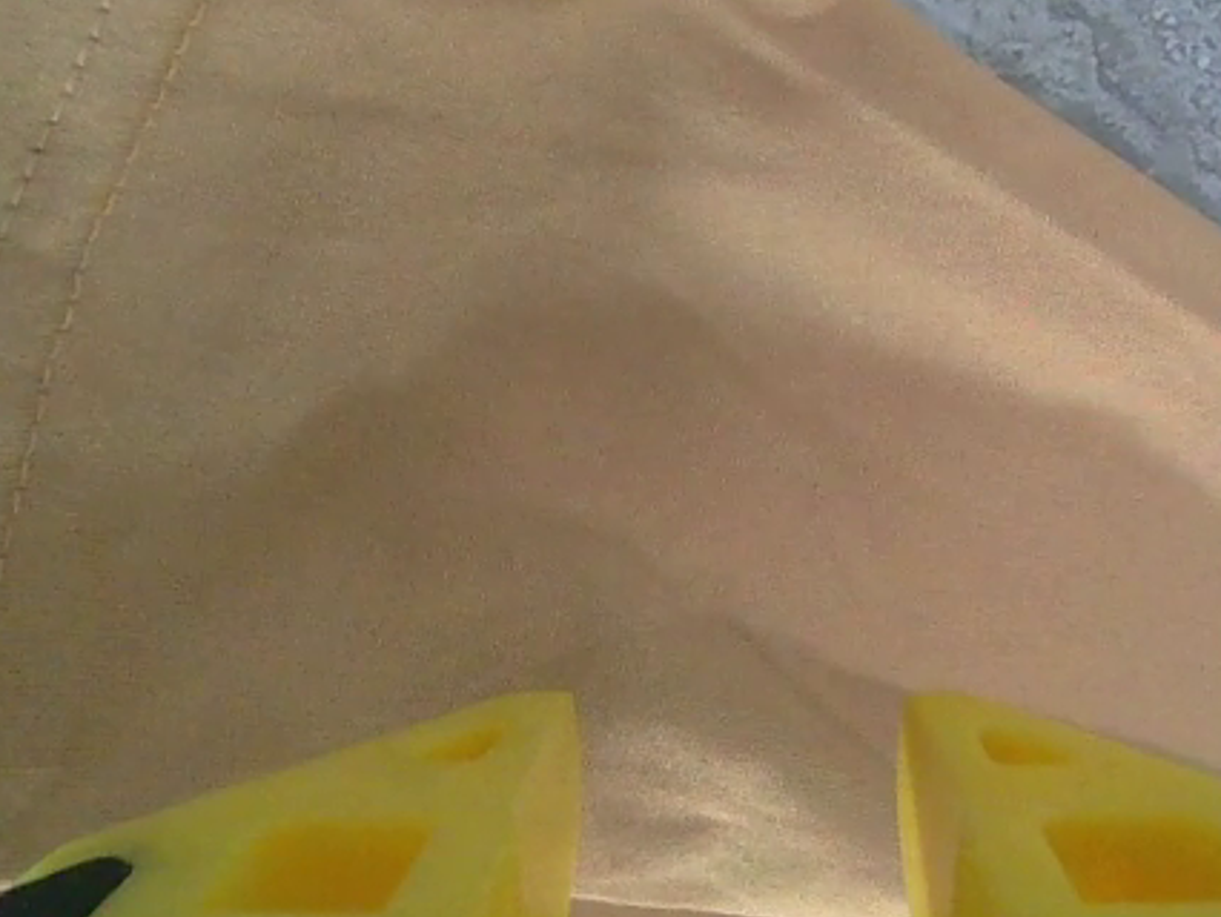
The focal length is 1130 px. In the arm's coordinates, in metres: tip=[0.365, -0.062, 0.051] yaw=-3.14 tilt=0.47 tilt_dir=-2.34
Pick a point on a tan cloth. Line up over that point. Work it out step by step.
Tan cloth: at (417, 270)
Where the gripper would land: (632, 609)
Error right in the image ≈ -0.022 m
Error up in the image ≈ 0.038 m
Image right, in the arm's axes = (cos(yaw), sin(yaw)) = (cos(-3.14), sin(-3.14)) = (-1.000, -0.002)
Image up, in the arm's axes = (-sin(yaw), cos(yaw)) = (0.002, -1.000)
Move = error right * image right + error up * image up = -0.022 * (-1.000, -0.002) + 0.038 * (0.002, -1.000) = (0.022, -0.038) m
New position = tip + move = (0.365, -0.062) + (0.022, -0.038) = (0.387, -0.100) m
Length of the move = sqrt(0.022^2 + (-0.038)^2) = 0.044 m
Lined up to begin with (within 0.02 m)? 0.044 >= 0.02, so no
